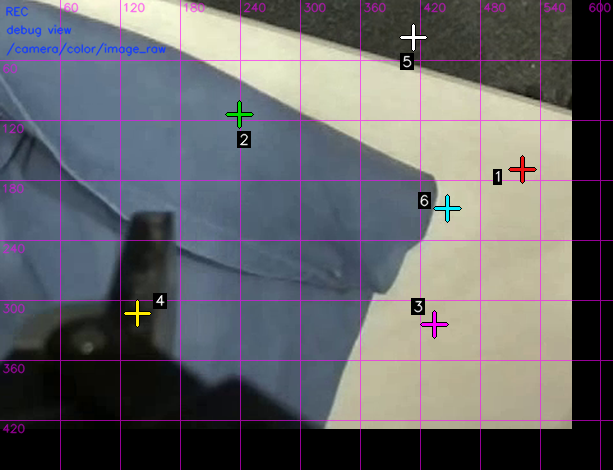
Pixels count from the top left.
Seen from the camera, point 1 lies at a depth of 48.0 centimeters.
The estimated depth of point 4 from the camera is 12.6 centimeters.
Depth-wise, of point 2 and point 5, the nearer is point 2.
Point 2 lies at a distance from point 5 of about 87.8 centimeters.
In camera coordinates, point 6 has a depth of 47.5 centimeters.
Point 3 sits 48.9 centimeters from the camera.
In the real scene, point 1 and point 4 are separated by 38.2 centimeters, point to point.
